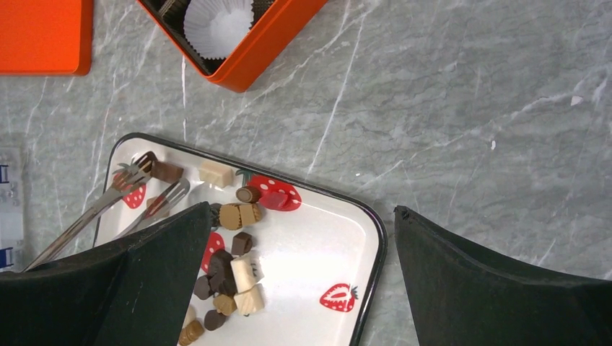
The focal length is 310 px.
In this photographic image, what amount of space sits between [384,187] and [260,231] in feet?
0.477

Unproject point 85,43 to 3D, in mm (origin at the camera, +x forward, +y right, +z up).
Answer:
(412, -301, 170)

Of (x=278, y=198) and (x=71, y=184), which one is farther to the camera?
(x=71, y=184)

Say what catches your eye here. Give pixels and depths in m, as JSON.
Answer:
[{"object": "orange box", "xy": [267, 43], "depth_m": 0.315}, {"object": "grey desk", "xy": [447, 108], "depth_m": 0.300}]

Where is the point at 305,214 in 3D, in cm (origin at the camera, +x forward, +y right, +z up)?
(33.8, -0.7, -4.6)

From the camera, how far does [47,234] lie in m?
0.453

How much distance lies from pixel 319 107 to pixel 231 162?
11.5cm

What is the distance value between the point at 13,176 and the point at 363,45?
0.522 meters

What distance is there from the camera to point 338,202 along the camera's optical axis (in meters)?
0.320

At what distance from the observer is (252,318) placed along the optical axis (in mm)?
361

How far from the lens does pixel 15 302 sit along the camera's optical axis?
0.053 metres

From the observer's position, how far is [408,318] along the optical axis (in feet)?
1.037

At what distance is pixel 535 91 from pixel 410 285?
254 millimetres

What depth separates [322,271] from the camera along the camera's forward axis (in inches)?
13.20

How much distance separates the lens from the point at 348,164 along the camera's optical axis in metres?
0.328

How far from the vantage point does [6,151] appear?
44.5 centimetres

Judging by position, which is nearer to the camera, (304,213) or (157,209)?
(304,213)
